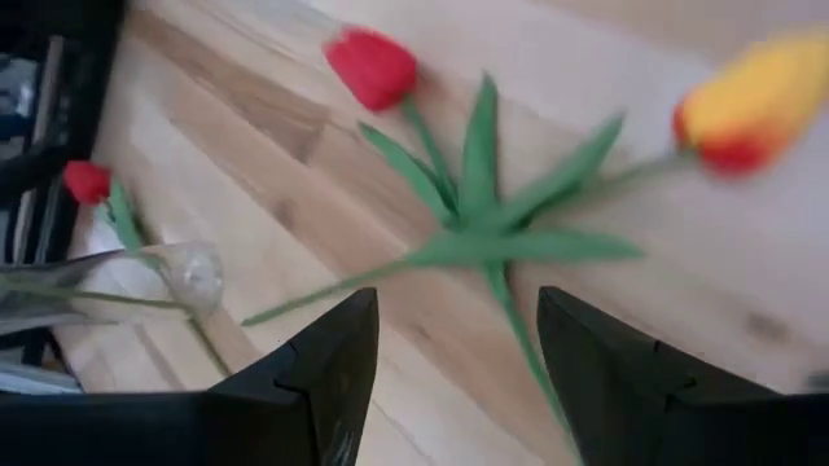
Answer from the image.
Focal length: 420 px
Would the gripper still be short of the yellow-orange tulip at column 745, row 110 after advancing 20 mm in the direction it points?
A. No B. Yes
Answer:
B
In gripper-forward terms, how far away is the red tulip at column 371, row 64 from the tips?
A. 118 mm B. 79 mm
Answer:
A
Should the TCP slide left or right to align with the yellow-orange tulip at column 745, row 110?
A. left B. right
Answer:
B
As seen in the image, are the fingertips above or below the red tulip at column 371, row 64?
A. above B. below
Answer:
B
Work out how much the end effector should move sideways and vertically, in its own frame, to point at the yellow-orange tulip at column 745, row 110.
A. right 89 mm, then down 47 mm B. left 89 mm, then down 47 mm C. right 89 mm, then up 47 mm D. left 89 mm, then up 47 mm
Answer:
C
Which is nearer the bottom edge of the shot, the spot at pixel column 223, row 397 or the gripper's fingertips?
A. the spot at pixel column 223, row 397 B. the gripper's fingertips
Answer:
A
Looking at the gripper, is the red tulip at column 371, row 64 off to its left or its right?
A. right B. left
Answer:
B
